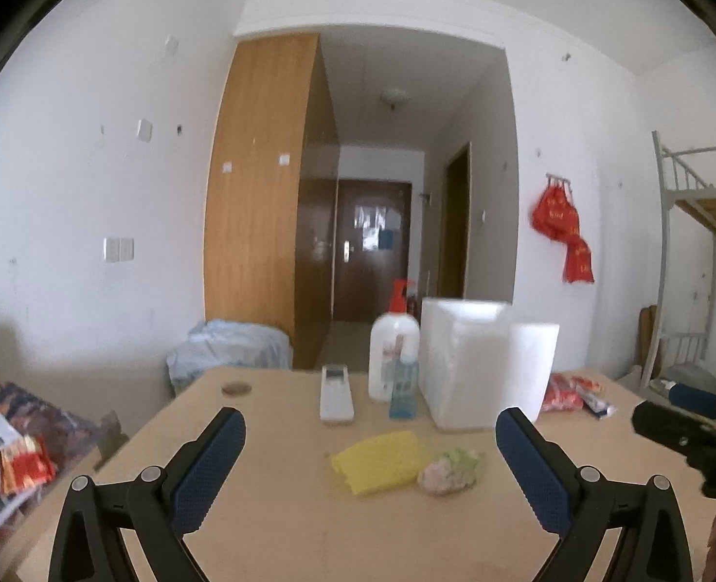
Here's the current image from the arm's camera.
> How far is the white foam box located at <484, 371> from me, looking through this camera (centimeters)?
35.5 centimeters
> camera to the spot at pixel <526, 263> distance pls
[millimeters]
1538 millimeters
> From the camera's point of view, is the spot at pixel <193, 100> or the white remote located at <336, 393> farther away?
the spot at pixel <193, 100>
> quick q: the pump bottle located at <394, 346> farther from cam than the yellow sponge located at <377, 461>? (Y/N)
Y
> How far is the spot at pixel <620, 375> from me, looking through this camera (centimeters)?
162.7 centimeters
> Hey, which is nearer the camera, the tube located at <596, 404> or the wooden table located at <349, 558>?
the wooden table
